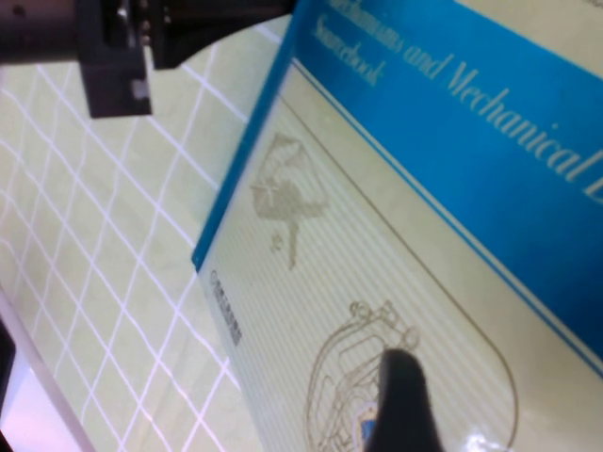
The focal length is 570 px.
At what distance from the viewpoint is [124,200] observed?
0.363 metres

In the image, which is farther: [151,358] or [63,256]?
[63,256]

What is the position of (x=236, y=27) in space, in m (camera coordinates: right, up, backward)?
(-0.024, 0.082, -0.224)

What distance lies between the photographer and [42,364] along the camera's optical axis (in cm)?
45.6

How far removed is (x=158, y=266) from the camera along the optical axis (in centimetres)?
34.1

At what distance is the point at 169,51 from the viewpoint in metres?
0.214

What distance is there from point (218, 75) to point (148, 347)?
170 mm

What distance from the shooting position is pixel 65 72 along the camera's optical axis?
1.328 ft

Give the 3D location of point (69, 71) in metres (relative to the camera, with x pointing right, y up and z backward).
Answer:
(-0.159, 0.116, -0.400)

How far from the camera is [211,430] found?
31.6 centimetres

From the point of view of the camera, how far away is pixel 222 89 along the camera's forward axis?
0.963ft

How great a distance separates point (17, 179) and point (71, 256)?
10.4 centimetres

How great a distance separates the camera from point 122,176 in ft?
1.190

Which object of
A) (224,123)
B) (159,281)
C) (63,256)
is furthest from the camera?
(63,256)

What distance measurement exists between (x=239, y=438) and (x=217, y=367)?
0.125 ft

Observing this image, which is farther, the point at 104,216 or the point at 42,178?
the point at 42,178

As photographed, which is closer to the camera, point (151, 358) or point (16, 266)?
point (151, 358)

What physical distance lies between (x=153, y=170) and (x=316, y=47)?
157 mm

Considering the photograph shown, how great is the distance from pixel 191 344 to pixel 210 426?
4.6 centimetres

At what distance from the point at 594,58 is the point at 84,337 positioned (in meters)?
0.368

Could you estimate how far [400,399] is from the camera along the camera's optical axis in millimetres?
95

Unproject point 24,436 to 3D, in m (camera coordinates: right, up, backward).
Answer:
(-0.232, -0.168, -0.487)

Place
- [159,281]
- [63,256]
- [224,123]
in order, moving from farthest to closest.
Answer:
1. [63,256]
2. [159,281]
3. [224,123]
